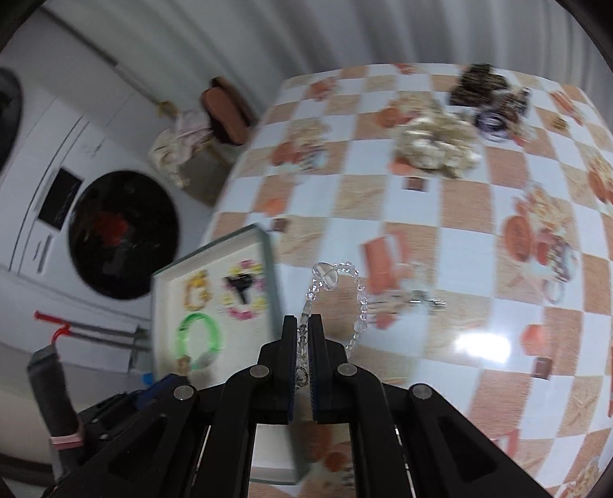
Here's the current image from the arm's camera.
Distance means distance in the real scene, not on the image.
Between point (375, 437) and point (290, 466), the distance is 23.8 cm.
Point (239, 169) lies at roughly 40.7 cm from the camera.
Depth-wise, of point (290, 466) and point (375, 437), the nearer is point (375, 437).
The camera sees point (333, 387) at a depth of 7.1 cm.
